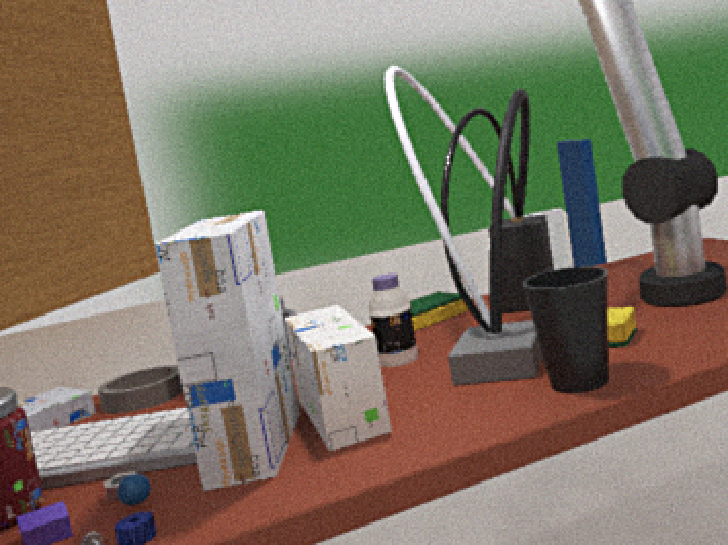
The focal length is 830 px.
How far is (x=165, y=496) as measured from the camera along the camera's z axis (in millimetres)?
769

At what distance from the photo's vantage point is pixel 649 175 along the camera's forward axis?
3.204ft

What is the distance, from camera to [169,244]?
722 millimetres

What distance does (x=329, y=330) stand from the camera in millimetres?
829

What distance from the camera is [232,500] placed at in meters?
0.728

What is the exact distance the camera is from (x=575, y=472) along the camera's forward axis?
1951 mm

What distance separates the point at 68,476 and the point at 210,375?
192 mm

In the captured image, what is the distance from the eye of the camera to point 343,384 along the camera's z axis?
778mm

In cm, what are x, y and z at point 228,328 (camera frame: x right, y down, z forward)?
(-10.6, 4.4, 73.3)

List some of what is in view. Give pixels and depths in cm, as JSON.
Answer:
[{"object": "block", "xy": [44, 527], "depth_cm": 72.4}, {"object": "box", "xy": [339, 375], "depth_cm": 77.6}, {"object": "bottle", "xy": [392, 322], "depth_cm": 98.5}]

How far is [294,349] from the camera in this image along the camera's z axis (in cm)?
89.2

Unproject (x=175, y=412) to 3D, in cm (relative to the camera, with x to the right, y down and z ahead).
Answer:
(-18.6, 14.1, 93.6)
